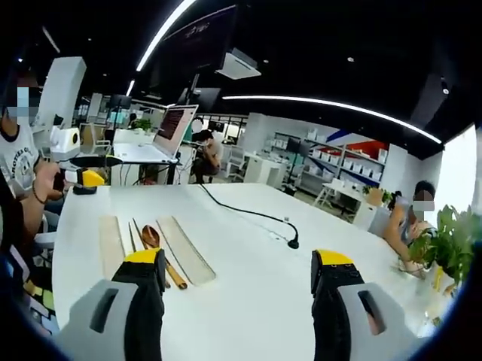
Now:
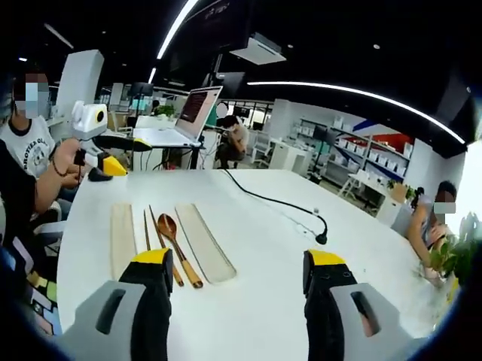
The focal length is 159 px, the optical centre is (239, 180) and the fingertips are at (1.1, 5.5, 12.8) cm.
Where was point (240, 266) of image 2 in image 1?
[219, 270]
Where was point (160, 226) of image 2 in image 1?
[145, 236]
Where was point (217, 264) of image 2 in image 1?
[198, 268]
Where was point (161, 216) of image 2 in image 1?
[145, 228]
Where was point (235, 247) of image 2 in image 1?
[213, 254]
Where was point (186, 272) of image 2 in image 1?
[171, 275]
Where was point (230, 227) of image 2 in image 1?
[208, 236]
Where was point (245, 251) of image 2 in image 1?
[223, 257]
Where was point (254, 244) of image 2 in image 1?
[231, 250]
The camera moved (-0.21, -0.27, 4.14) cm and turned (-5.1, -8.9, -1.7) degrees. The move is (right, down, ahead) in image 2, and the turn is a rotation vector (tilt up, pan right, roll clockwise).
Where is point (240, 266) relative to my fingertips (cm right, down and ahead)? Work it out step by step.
Match in image 1: (219, 270)
Lens distortion: too large to triangulate
Depth by eye ≈ 26.1 cm
Right of the camera ≈ 0.2 cm
Down from the camera ≈ 15.8 cm
From the fingertips = (right, down, depth) − fingertips = (0.2, 15.8, 26.1) − (1.1, 5.5, 12.8) = (-0.9, 10.3, 13.3) cm
Is that point where the fingertips would close? no
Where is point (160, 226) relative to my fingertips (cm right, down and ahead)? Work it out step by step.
Match in image 1: (145, 236)
Lens distortion: too large to triangulate
Depth by eye ≈ 28.9 cm
Right of the camera ≈ -16.2 cm
Down from the camera ≈ 9.4 cm
From the fingertips = (right, down, depth) − fingertips = (-16.2, 9.4, 28.9) − (1.1, 5.5, 12.8) = (-17.3, 3.9, 16.1) cm
Is that point where the fingertips would close? no
